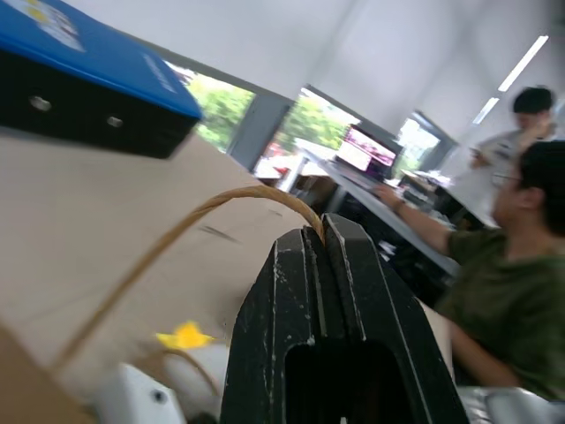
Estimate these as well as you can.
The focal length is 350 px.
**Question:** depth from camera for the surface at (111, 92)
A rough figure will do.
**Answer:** Approximately 41 cm.

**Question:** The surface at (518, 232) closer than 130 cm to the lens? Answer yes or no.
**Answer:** Yes.

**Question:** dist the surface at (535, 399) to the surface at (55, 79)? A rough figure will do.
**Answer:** Approximately 52 cm.

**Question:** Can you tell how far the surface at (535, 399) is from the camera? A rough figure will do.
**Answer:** Approximately 26 cm.

